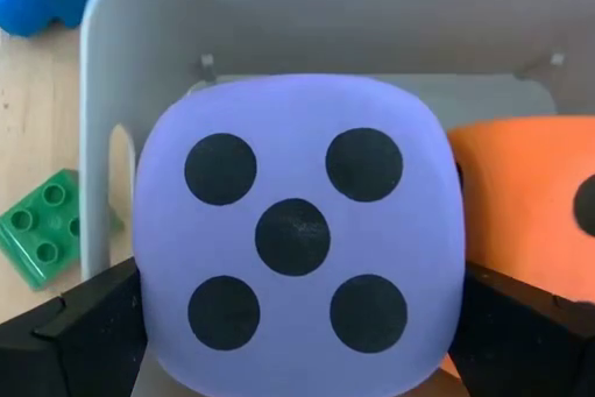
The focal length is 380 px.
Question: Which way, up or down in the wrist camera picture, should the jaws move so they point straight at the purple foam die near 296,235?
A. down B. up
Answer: B

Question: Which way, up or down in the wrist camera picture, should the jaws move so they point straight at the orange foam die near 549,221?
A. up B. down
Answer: A

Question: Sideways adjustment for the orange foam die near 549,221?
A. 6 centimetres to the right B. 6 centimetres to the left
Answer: A

